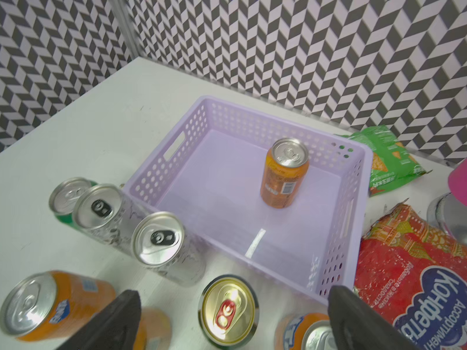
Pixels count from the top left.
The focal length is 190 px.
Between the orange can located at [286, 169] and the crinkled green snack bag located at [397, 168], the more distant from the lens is the crinkled green snack bag.
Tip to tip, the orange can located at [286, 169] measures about 117mm.
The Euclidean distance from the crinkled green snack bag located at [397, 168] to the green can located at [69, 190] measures 554mm.
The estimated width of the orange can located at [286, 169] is 57mm.
